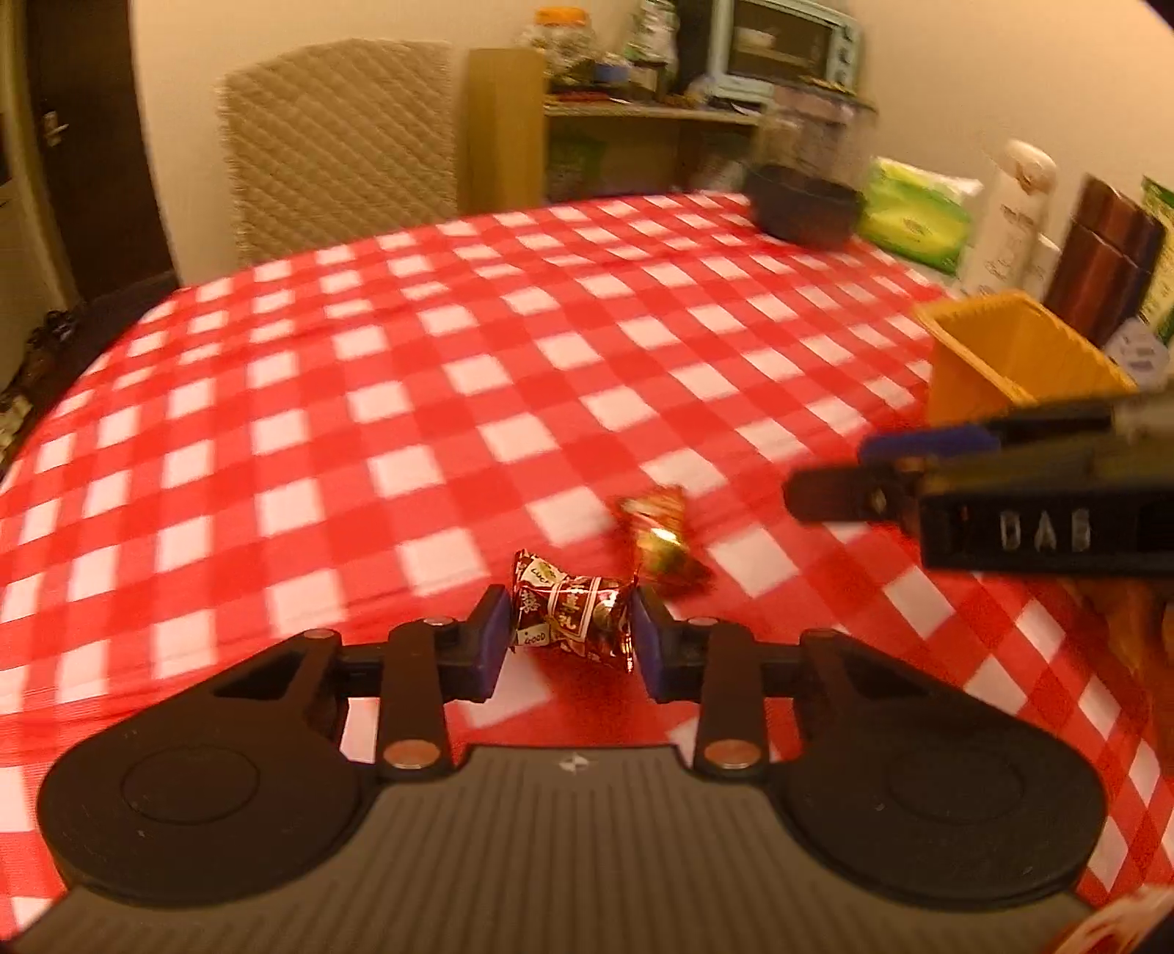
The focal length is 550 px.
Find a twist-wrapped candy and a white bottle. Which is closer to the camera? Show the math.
Twist-wrapped candy: at (580, 614), depth ≈ 14.7 cm
White bottle: at (984, 273), depth ≈ 41.9 cm
Compare the depths: 14.7 < 41.9
Closer to the camera: twist-wrapped candy
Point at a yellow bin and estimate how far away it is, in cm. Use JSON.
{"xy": [1004, 352], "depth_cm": 31.3}
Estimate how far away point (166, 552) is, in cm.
19.0
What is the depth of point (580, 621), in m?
0.15
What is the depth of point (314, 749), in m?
0.06
